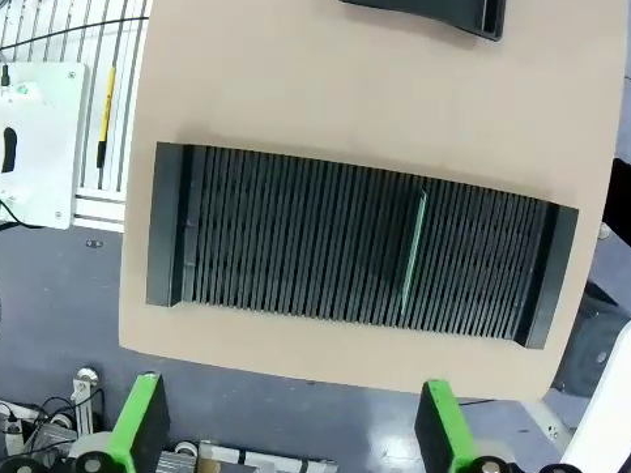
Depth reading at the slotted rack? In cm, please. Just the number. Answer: 51.1
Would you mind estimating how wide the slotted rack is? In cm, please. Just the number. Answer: 17.5
